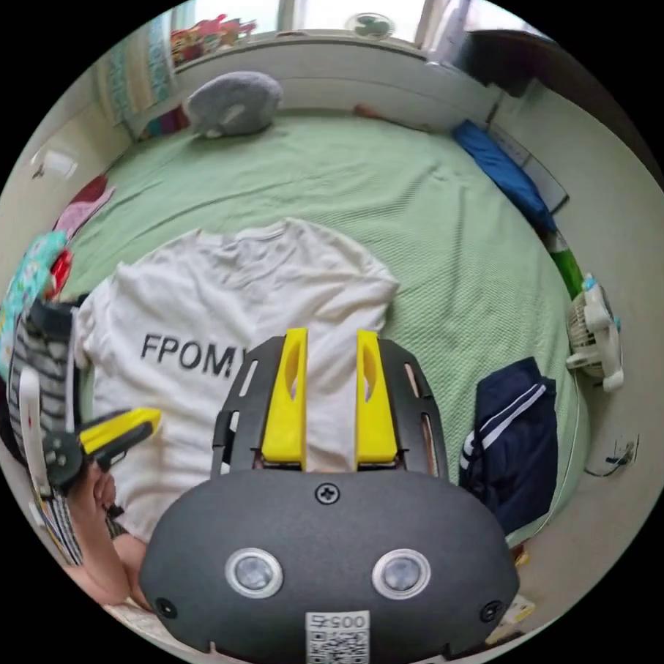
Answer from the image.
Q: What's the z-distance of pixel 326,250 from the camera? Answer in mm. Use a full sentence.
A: Measured from the camera, pixel 326,250 is 337 millimeters away.
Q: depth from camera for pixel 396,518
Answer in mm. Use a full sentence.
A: Pixel 396,518 appears at a camera distance of 37 millimeters.
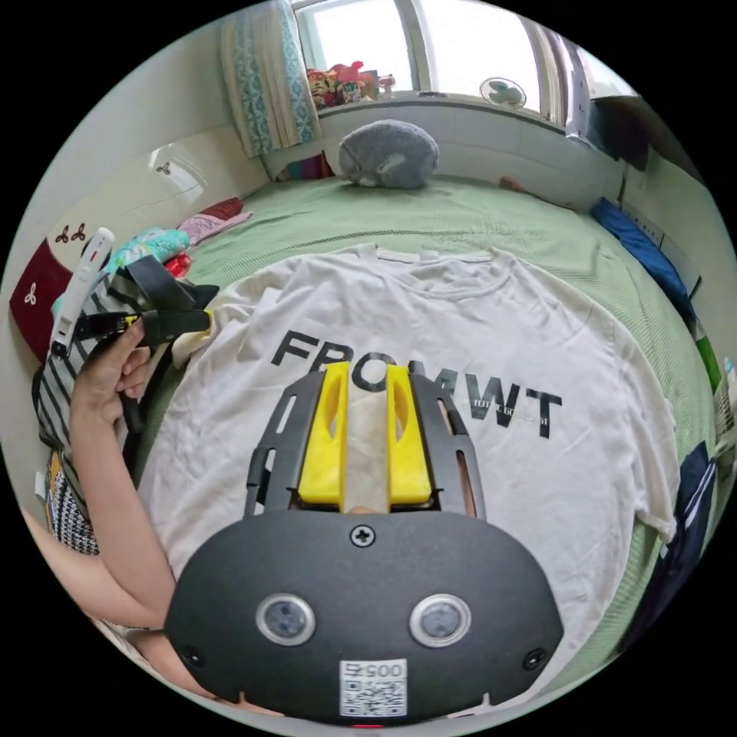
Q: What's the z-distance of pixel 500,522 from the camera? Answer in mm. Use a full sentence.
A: Measured from the camera, pixel 500,522 is 119 millimeters away.
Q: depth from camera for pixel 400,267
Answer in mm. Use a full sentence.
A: Pixel 400,267 appears at a camera distance of 287 millimeters.
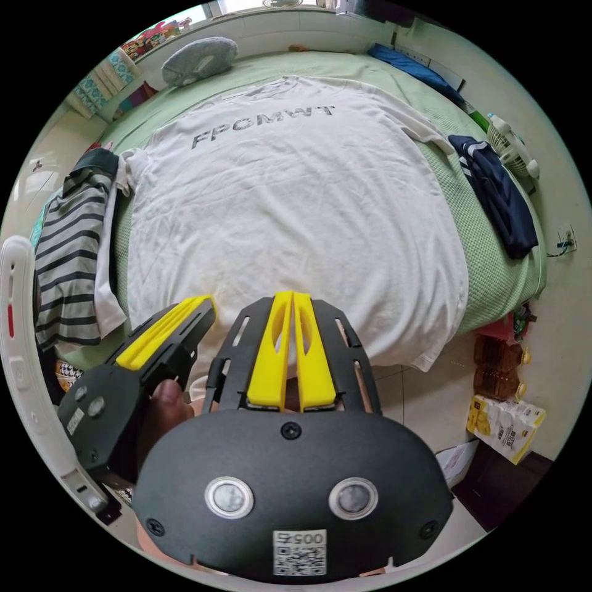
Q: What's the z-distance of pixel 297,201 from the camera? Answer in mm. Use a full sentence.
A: Measured from the camera, pixel 297,201 is 209 millimeters away.
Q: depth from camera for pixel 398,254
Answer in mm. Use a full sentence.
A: Pixel 398,254 appears at a camera distance of 189 millimeters.
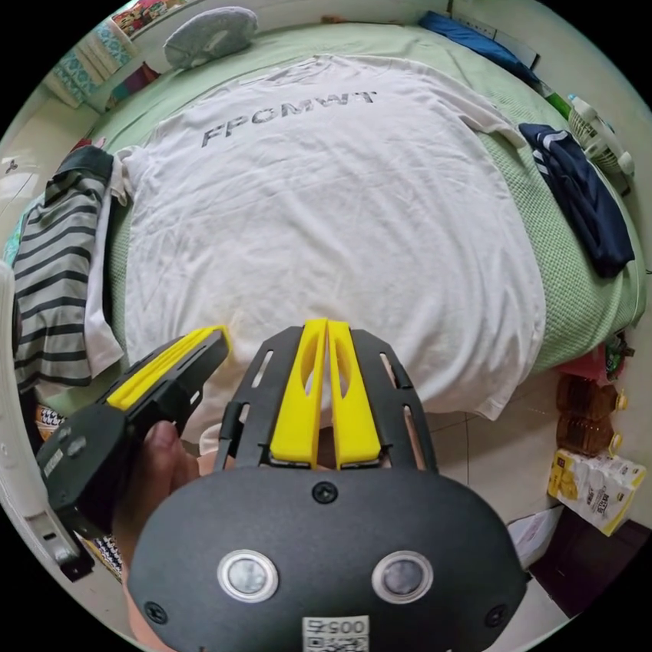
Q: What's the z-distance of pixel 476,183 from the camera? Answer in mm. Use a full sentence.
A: Measured from the camera, pixel 476,183 is 193 millimeters away.
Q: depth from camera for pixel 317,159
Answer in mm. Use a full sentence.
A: Pixel 317,159 appears at a camera distance of 224 millimeters.
